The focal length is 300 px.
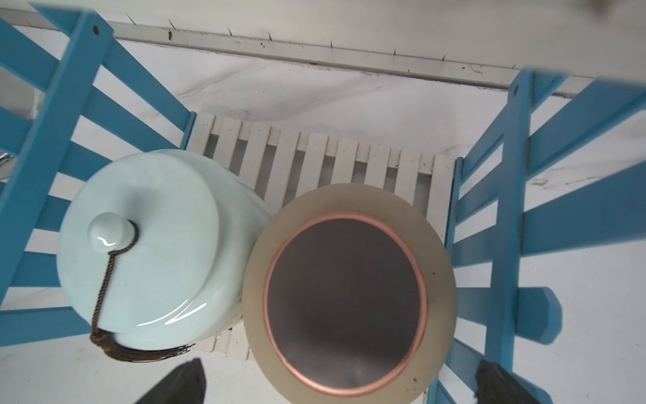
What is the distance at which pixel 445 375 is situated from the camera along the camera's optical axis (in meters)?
0.262

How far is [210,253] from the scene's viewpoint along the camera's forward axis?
17.5 centimetres

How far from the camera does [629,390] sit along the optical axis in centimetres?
24.1

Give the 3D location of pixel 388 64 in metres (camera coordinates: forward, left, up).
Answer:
(0.357, -0.078, 0.152)

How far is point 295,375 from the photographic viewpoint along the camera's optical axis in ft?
0.417

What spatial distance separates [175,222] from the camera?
177mm

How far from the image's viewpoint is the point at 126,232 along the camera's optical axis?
16.5 cm

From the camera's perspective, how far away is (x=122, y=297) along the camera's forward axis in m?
0.171

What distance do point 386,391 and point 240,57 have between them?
35.4cm

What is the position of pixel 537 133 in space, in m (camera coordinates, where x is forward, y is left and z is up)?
(0.148, -0.109, 0.032)

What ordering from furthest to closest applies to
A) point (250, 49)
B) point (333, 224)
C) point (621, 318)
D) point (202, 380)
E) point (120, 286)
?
point (250, 49) → point (621, 318) → point (120, 286) → point (333, 224) → point (202, 380)

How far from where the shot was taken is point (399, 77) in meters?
0.336

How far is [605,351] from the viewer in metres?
0.250

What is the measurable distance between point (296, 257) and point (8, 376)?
36.8 centimetres

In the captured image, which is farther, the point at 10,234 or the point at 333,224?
the point at 10,234

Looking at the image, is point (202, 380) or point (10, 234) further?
point (10, 234)

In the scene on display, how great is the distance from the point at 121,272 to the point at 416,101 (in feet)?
0.974

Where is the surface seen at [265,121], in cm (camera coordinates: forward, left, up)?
(34.0, 6.2, 8.2)

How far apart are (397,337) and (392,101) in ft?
0.855

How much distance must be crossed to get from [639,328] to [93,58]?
1.588 ft

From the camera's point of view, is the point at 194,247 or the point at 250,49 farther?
the point at 250,49

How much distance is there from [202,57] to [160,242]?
0.899 feet

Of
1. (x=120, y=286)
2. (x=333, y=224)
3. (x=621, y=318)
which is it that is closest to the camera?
(x=333, y=224)
